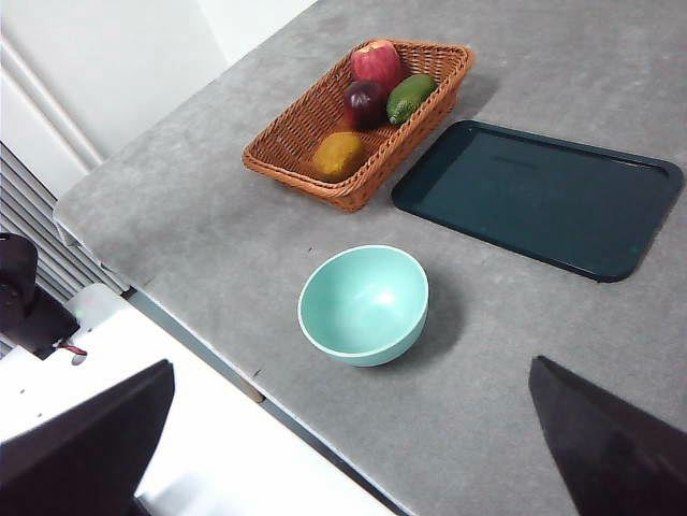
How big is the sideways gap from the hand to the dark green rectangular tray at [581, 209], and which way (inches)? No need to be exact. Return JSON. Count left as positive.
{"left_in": -9}
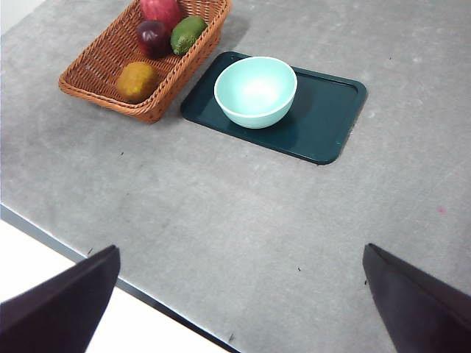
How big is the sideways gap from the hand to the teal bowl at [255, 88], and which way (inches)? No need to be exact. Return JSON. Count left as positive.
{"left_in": -1}
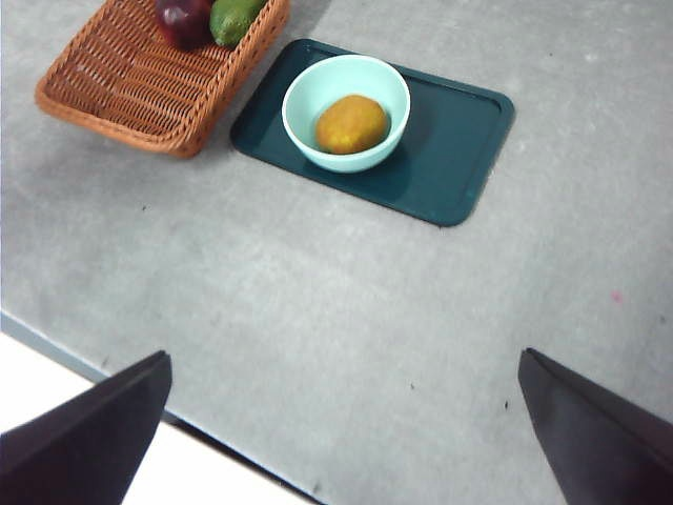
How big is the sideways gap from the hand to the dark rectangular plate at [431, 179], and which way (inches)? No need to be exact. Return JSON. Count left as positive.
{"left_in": -3}
